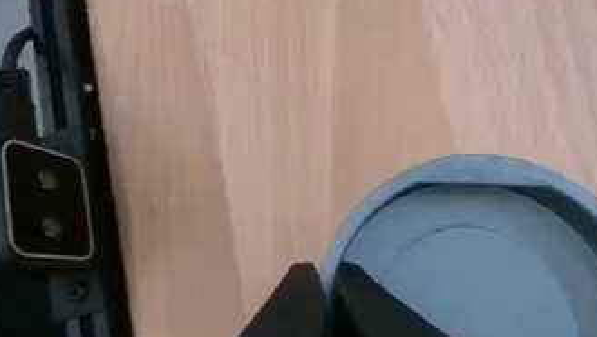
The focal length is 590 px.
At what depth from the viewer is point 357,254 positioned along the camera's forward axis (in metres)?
0.109

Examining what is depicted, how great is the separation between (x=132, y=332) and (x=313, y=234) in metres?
0.106

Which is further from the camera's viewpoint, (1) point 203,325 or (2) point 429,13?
(1) point 203,325

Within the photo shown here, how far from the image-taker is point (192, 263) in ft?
0.770

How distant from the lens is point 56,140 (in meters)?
0.248

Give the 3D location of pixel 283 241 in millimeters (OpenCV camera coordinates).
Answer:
(-5, 22, 176)

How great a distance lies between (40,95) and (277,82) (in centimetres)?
13.2

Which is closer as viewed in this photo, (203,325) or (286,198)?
(286,198)

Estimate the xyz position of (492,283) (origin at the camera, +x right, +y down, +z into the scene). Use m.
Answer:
(0.036, 0.021, 0.109)

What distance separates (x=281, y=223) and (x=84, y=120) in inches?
4.86

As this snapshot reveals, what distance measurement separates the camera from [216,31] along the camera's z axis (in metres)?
0.197

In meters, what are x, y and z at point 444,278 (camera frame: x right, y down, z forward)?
(0.027, 0.020, 0.109)

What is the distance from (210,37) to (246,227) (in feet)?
0.216

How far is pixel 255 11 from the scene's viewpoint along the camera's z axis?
0.195 meters

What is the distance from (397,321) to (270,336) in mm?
18

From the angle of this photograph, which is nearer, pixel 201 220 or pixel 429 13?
pixel 429 13

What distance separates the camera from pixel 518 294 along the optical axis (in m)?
0.108

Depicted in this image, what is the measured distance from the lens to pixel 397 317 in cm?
7.9

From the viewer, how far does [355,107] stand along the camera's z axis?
0.588ft

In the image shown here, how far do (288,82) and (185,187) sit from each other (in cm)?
7.9

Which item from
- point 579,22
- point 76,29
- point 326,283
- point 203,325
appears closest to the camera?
point 326,283

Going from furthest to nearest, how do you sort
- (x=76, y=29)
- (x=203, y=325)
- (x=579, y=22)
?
1. (x=76, y=29)
2. (x=203, y=325)
3. (x=579, y=22)

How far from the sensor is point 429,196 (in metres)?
0.111
